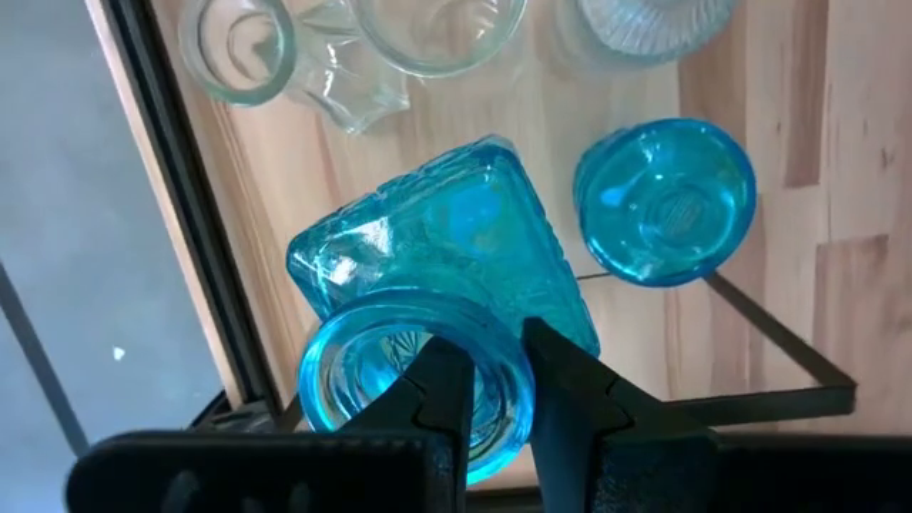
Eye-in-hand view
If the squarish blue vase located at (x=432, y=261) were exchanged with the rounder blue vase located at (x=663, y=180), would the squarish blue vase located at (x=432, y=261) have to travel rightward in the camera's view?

Yes

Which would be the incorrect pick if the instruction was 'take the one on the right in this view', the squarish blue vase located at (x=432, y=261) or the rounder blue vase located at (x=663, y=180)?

The squarish blue vase

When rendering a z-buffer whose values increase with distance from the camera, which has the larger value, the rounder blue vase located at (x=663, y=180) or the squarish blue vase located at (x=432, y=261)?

The rounder blue vase

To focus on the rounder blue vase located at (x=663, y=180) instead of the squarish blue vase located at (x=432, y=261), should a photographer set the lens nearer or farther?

Farther

